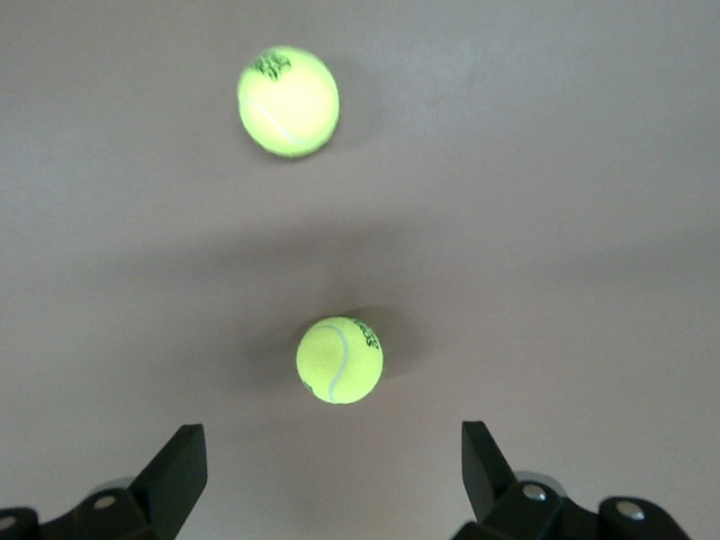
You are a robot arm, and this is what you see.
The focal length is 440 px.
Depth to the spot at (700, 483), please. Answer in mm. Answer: 394 millimetres.
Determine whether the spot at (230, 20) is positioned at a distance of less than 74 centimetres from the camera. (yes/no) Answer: Yes.
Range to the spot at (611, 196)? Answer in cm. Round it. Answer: 33 centimetres.
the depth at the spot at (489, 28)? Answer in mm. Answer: 303 millimetres.
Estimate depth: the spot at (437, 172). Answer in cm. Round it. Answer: 33 centimetres.
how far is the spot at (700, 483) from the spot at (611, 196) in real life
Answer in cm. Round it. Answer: 28 centimetres.
